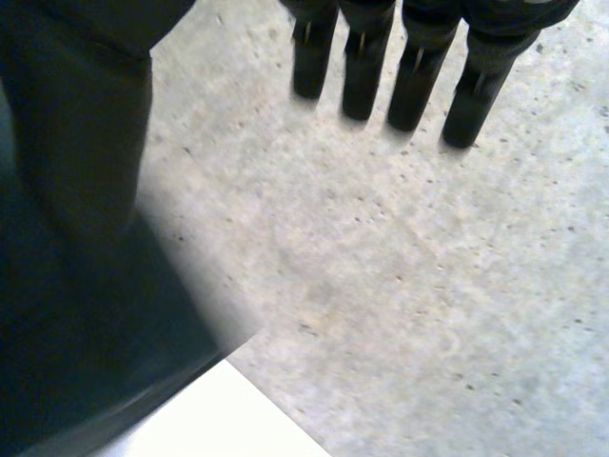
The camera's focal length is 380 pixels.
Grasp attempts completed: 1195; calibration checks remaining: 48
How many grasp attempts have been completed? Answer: 1195 grasp attempts
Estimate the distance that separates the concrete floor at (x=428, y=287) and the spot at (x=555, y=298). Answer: roughly 17.7 cm
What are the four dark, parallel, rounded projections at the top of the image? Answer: Gripper fingers
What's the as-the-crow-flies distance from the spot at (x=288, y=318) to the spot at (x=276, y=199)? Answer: Straight line: 16.3 cm.
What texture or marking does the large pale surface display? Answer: The surface is mottled, with small dark pits and specks scattered across it.
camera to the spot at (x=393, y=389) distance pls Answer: Maybe 52.5 cm.
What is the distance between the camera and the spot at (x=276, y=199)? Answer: Somewhere near 50.1 cm.
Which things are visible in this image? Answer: Black gripper fingers, a dark object, a white object, and a speckled surface
